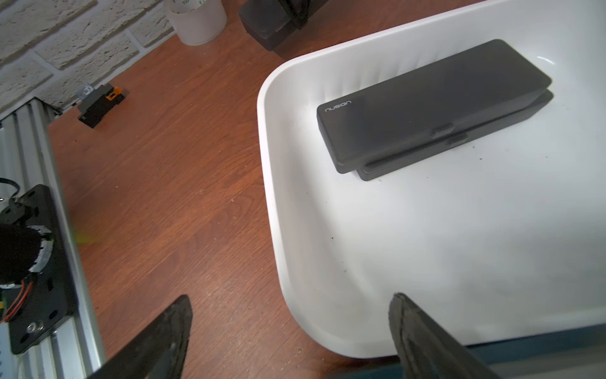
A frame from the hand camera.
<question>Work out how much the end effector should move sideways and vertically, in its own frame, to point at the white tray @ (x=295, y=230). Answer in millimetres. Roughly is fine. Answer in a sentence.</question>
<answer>In the end effector's frame, pointing the fingers straight at the white tray @ (x=295, y=230) calls for a shift of 1 mm right and 24 mm down.</answer>
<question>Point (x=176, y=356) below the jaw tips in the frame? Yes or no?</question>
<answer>Yes.</answer>
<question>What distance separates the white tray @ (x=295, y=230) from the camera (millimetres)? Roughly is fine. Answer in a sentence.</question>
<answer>The white tray @ (x=295, y=230) appears at a camera distance of 181 mm.</answer>
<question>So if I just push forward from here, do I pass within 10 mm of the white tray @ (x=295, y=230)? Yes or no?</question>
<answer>No.</answer>
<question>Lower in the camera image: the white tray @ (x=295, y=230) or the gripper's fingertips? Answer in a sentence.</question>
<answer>The gripper's fingertips are lower in the camera image.</answer>
